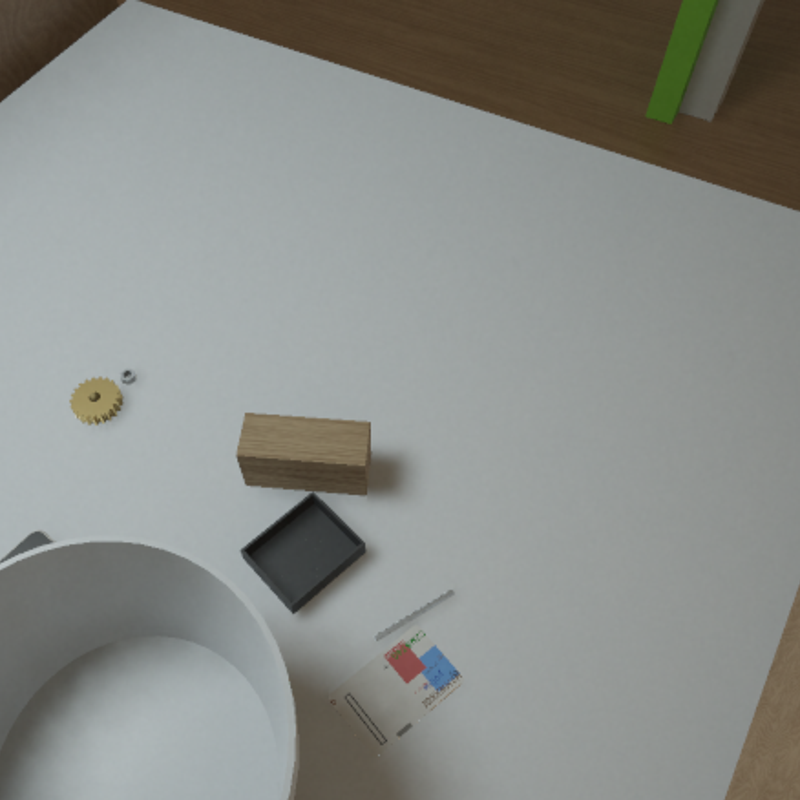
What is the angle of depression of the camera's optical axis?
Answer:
around 56 deg
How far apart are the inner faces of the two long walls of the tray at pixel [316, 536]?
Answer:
around 5.8cm
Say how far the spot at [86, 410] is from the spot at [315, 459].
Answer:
around 22.7cm
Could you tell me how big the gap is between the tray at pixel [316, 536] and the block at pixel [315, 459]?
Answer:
around 0.9cm
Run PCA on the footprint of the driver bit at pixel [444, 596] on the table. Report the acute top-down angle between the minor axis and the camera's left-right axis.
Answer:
around 56 deg
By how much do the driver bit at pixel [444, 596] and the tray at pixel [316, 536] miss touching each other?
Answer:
around 5.4cm
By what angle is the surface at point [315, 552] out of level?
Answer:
around 0 deg
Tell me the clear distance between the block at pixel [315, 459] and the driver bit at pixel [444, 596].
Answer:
around 10.4cm
